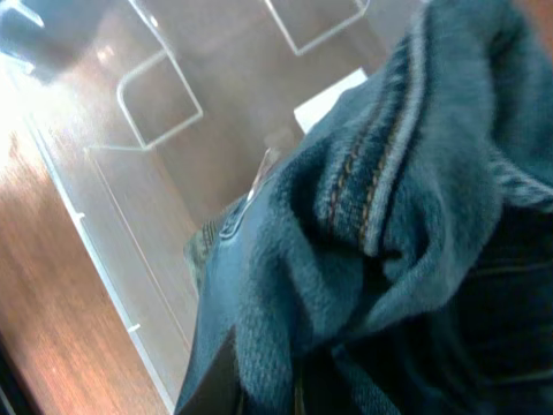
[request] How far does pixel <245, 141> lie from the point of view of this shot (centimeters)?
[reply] 35.6 cm or so.
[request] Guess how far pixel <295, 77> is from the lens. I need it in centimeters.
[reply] Roughly 34.9 cm from the viewpoint.
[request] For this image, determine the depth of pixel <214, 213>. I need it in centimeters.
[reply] About 36.1 cm.
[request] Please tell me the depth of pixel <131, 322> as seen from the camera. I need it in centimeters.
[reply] It's about 22.9 cm away.
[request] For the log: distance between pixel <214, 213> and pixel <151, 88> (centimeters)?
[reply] I get 14.3 cm.
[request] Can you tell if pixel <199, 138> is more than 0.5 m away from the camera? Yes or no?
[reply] No.
